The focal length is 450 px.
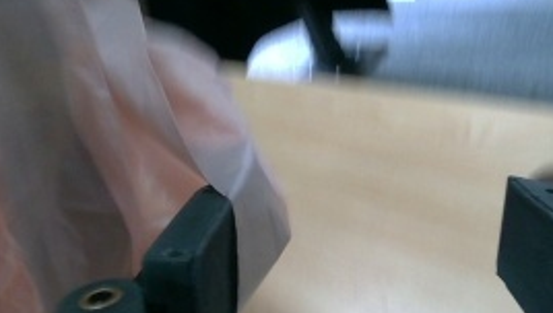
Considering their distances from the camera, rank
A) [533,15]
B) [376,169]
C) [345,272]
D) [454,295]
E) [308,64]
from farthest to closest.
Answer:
[308,64]
[533,15]
[376,169]
[345,272]
[454,295]

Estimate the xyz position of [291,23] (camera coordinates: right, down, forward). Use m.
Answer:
(0.062, -0.464, 1.603)

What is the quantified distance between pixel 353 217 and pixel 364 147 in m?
0.086

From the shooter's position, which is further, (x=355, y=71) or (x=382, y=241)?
(x=355, y=71)

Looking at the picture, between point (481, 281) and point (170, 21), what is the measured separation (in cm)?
131.7

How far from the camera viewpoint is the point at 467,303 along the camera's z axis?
28.0 centimetres

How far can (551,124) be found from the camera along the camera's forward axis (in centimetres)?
34.5

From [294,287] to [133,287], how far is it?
305mm

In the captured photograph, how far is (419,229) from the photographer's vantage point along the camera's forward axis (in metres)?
0.338

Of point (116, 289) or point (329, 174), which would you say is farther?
point (329, 174)

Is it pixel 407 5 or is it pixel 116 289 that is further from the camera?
pixel 407 5

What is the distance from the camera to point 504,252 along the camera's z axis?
0.305 feet

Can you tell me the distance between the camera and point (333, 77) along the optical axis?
1.666 m

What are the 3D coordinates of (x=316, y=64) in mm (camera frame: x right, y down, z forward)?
(160, -347, 1719)

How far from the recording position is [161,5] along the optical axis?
1.392 m

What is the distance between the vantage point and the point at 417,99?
1.463ft

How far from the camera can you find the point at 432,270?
308mm

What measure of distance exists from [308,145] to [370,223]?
0.139 meters

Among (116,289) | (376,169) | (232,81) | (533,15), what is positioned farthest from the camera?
(533,15)

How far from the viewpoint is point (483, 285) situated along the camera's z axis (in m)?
0.283

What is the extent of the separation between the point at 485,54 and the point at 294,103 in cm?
110.0

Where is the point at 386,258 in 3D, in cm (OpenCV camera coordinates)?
(8.6, 7.9, 33.5)

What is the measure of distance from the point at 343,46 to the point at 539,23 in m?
0.723
